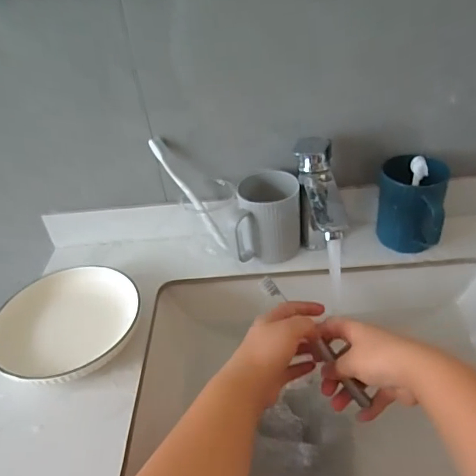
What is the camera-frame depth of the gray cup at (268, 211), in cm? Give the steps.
Opposite edges: (268, 169), (268, 264)
True size across the view ≈ 12.9 cm
Size in the image = 264 - 169 = 95 px
Focal length ≈ 450 px
Depth = focal length * true size / size in the image = 450 * 12.9 / 95 = 61.1 cm
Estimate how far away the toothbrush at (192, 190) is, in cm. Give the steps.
Opposite edges: (151, 138), (228, 248)
True size across the view ≈ 18.5 cm
Size in the image = sqrt((228 - 151)^2 + (248 - 138)^2) = 134 px
Depth = focal length * true size / size in the image = 450 * 18.5 / 134 = 62.1 cm
